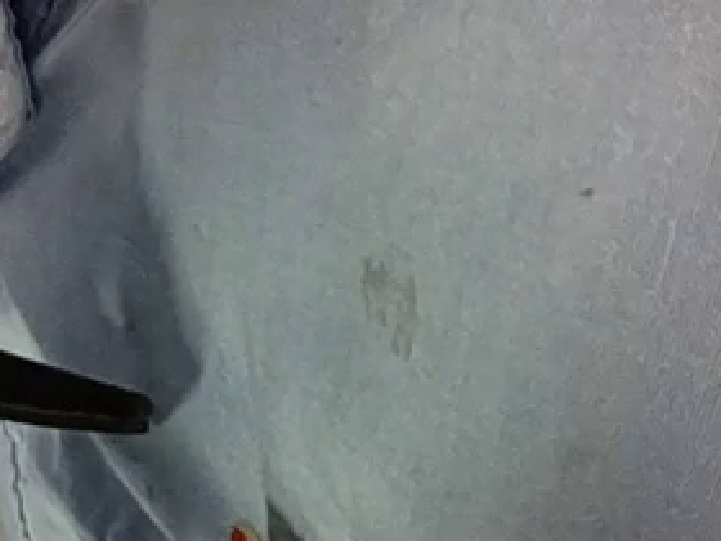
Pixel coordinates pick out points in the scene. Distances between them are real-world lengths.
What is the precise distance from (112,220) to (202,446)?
0.044 meters

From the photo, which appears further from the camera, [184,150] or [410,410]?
[184,150]

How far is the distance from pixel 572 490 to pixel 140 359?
8.7 centimetres

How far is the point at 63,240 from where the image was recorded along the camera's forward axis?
0.530 feet

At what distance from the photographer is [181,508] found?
0.438ft

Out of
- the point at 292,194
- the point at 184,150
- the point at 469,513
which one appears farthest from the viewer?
the point at 184,150

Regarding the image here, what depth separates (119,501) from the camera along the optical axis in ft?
0.497

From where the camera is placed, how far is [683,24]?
6.2 cm

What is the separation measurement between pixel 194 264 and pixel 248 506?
1.36 inches

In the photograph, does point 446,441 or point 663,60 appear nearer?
point 663,60

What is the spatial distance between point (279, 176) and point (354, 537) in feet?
0.140

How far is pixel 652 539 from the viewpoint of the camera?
66 mm

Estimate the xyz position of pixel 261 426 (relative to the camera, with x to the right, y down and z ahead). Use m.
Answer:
(-0.013, 0.020, 0.112)

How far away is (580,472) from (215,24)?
0.076 metres

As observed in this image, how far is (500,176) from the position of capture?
7.7 cm

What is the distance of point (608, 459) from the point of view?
0.227 ft

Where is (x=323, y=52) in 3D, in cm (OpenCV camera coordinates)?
(-0.4, -2.4, 9.6)

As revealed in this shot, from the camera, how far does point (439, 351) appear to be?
84 millimetres

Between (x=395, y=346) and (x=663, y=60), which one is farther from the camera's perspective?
(x=395, y=346)

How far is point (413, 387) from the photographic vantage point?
0.088 metres

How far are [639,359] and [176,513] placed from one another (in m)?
0.091

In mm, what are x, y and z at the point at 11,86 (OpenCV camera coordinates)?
(-71, -39, 171)

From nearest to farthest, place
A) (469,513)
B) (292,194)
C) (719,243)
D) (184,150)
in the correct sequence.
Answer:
(719,243), (469,513), (292,194), (184,150)
